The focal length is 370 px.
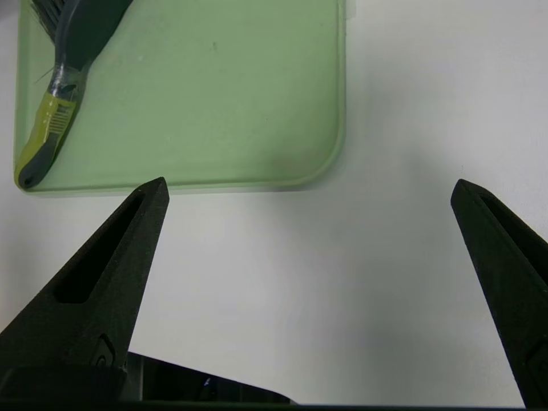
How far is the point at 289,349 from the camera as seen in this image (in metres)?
0.25

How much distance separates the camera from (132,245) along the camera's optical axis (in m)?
0.09

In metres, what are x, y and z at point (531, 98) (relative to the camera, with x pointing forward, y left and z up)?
(0.191, -0.134, 0.056)

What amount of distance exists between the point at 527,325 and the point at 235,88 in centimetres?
24.6

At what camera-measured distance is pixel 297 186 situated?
25.4 centimetres

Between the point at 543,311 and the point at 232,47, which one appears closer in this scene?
the point at 543,311

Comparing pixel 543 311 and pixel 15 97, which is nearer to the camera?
pixel 543 311

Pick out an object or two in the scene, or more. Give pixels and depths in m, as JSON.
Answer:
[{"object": "green tray", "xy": [222, 115], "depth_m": 0.285}, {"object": "grey-bristled brush", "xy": [80, 35], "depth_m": 0.333}]

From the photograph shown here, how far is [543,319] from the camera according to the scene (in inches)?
2.88

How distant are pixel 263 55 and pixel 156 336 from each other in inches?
9.62

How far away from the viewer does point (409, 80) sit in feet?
0.73

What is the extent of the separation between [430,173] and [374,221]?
0.04 metres

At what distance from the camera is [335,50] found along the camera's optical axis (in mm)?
242

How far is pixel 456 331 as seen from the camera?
20.4cm

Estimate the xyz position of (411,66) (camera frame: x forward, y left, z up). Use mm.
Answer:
(221, -82, 83)

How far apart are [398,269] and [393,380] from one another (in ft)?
0.22

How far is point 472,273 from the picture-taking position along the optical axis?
0.659 ft

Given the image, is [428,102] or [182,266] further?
[182,266]
